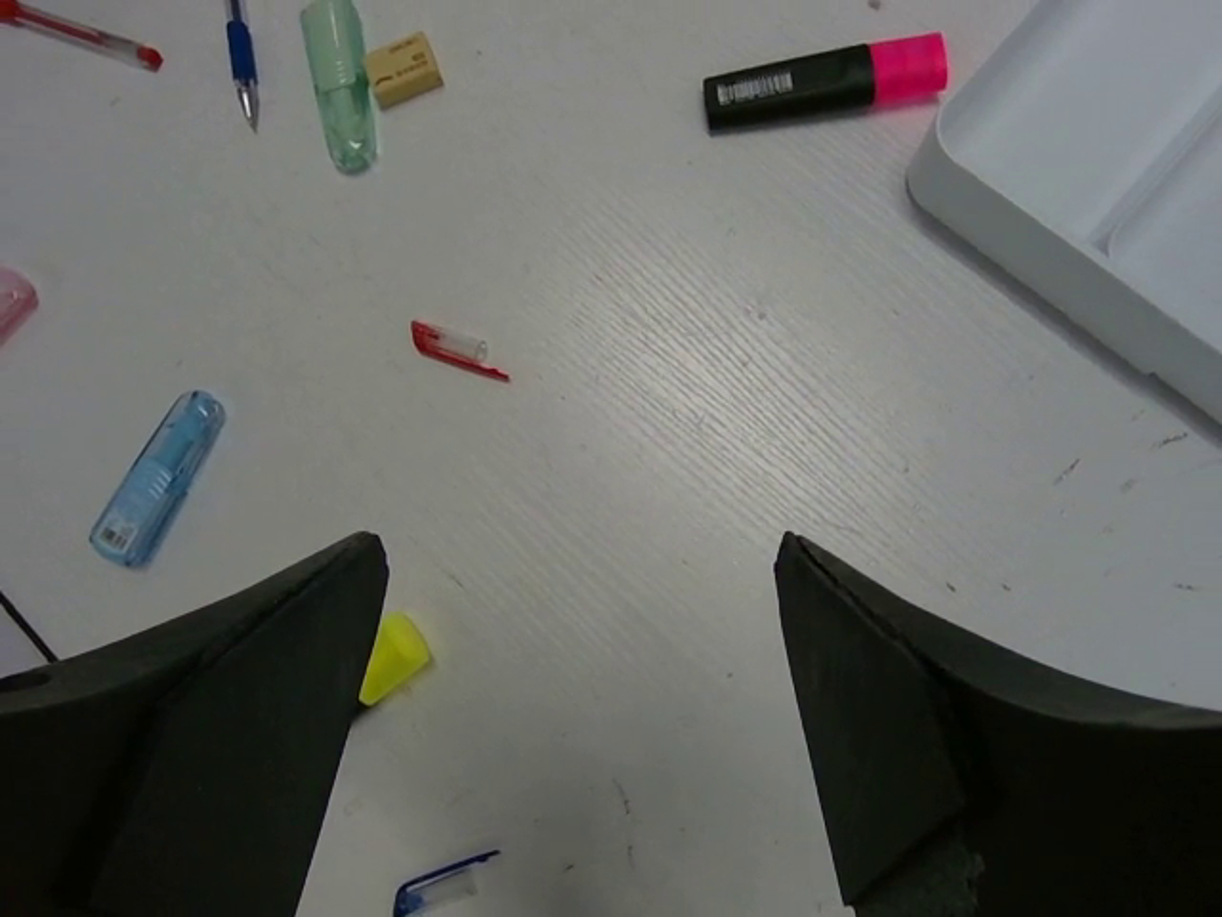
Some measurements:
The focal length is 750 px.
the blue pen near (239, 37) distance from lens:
14 inches
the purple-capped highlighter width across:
1 inch
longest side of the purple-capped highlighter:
4 inches
